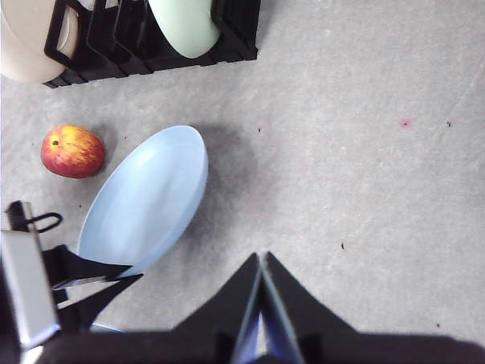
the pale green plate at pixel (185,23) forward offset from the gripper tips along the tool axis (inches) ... 11
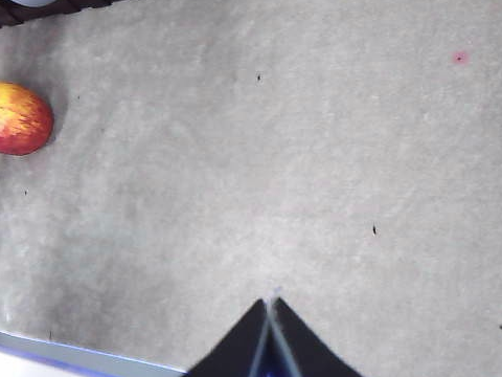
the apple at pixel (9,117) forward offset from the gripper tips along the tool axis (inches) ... 14
